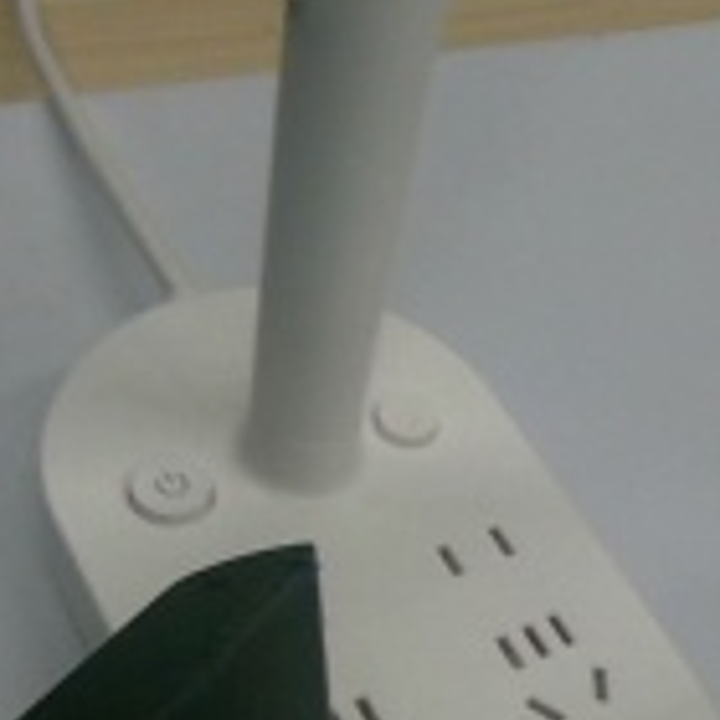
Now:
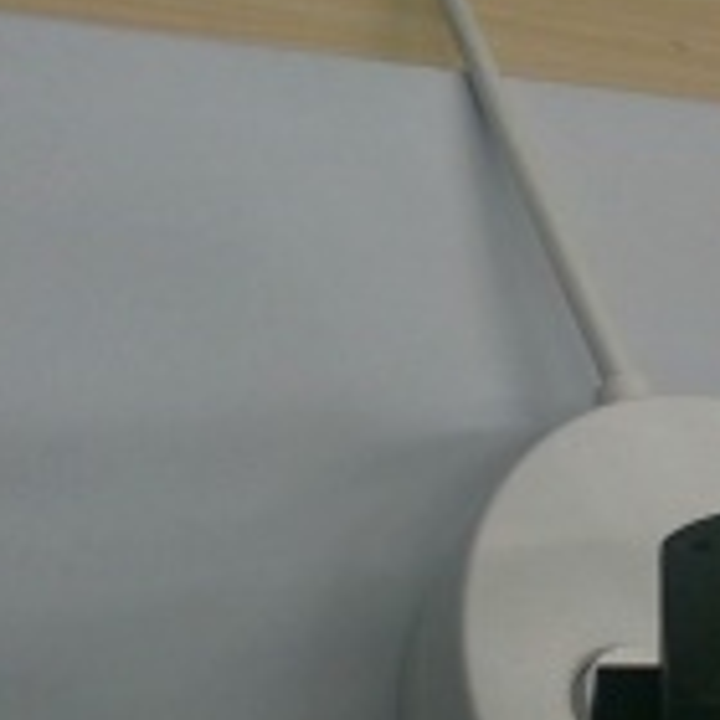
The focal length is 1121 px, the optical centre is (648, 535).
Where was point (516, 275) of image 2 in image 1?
[111, 243]
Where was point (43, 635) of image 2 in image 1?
out of view
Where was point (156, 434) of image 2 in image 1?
out of view
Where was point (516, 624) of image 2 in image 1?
[80, 464]
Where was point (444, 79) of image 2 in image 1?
[32, 108]
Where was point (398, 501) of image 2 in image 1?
[32, 421]
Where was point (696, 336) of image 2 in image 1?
hidden
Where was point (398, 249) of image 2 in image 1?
[8, 246]
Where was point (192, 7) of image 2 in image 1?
out of view
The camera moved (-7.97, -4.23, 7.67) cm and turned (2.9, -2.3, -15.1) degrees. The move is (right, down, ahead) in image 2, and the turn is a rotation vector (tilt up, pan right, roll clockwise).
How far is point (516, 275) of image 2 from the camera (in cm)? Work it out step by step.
Same point in image 1: (111, 243)
Lens distortion: small
With the camera's turn undone = (111, 243) rotated by (-2.9, 2.3, 15.1) degrees = (256, 187)
Shift in x = 256 - 516 = -260 px
Pixels from centre = 256 - 648 = -392 px
Depth = (focal length * move right - pixels from centre * move ahead) / shift = (1121 * (-7.97) - (-392) * 7.67) / (-260) = (-8934.37 - (-3006.64)) / (-260) = -5927.73 / (-260) = 22.8 cm
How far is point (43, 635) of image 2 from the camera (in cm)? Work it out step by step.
Same point in image 1: out of view, so can't triangulate
Depth by eye ~ 15.1 cm
